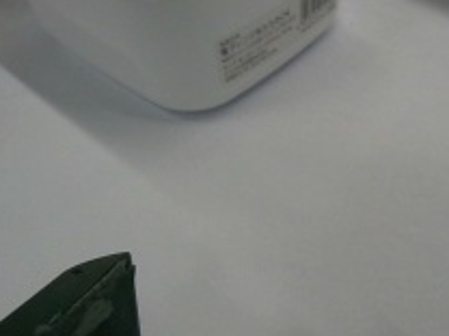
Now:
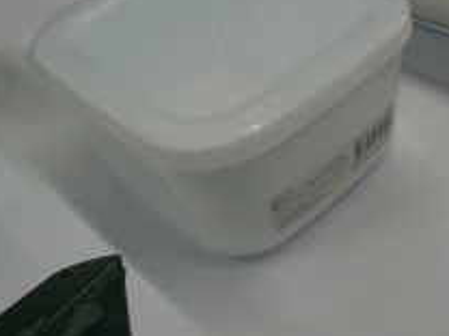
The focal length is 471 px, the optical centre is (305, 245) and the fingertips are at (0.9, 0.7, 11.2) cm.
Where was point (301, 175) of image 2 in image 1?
[249, 20]
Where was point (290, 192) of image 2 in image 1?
[238, 37]
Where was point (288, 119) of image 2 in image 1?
out of view
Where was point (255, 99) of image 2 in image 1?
out of view
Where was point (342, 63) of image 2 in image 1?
out of view
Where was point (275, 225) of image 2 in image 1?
[223, 74]
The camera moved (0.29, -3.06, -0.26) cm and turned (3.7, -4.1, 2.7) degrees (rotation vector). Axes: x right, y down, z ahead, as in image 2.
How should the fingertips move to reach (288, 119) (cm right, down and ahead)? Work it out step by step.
Match in image 1: out of view, so can't triangulate
Estimated depth ≈ 14.0 cm
Right of the camera = (x - centre x) · depth / focal length = (288 - 305) · 14.0 / 471 = -0.5 cm
Down from the camera = (y - centre y) · depth / focal length = (119 - 245) · 14.0 / 471 = -3.7 cm
From the fingertips = (right, down, depth) - fingertips = (-0.5, -3.7, 14.0) - (0.9, 0.7, 11.2) = (-1.4, -4.4, 2.8) cm
Between the fingers? no
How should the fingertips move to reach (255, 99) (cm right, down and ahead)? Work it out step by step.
Match in image 1: out of view, so can't triangulate
Estimated depth ≈ 14.0 cm
Right of the camera = (x - centre x) · depth / focal length = (255 - 305) · 14.0 / 471 = -1.5 cm
Down from the camera = (y - centre y) · depth / focal length = (99 - 245) · 14.0 / 471 = -4.3 cm
From the fingertips = (right, down, depth) - fingertips = (-1.5, -4.3, 14.0) - (0.9, 0.7, 11.2) = (-2.4, -5.0, 2.8) cm
Between the fingers? no
